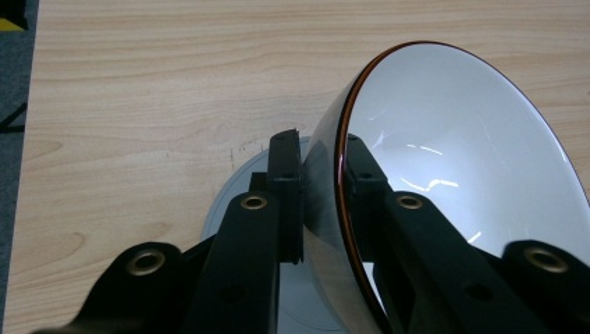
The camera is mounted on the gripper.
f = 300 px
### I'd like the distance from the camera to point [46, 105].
20.3 cm.

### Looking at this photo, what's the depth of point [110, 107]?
20.7 cm.

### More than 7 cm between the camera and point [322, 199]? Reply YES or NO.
YES.

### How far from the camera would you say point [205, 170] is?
20.1 cm.

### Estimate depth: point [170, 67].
22.0 cm.

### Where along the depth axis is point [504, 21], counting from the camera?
26.9 cm.

